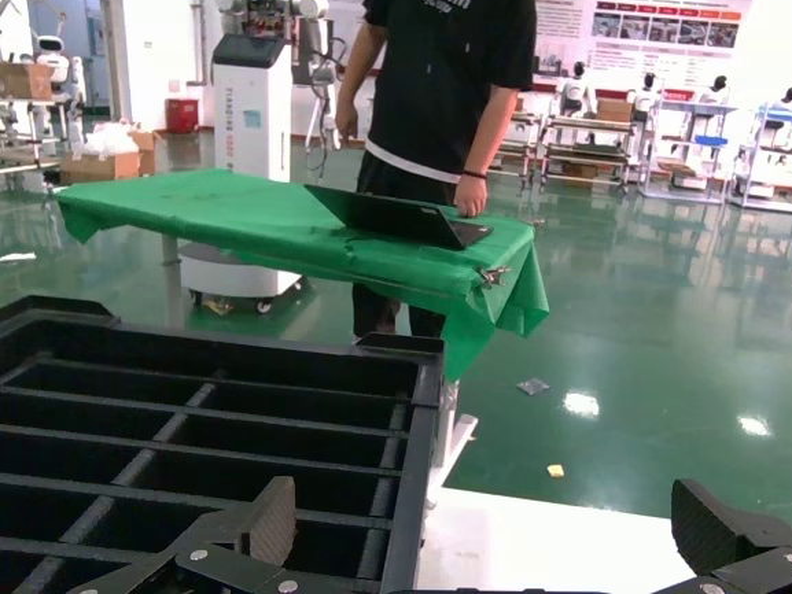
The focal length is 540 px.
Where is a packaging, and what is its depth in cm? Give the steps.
Location: (22, 80)
Endpoints: (25, 99), (26, 64)
Span in the image = √((26 − 25)² + (99 − 64)²) = 35 px
True span ≈ 26.1 cm
Distance from the camera = focal length × true span ÷ span in the image = 540 × 26.1 ÷ 35 = 402.7 cm
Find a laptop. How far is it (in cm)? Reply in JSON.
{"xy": [406, 220], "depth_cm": 112.5}
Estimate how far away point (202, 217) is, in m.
1.264
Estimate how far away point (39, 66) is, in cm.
407.7
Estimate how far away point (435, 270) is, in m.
1.061
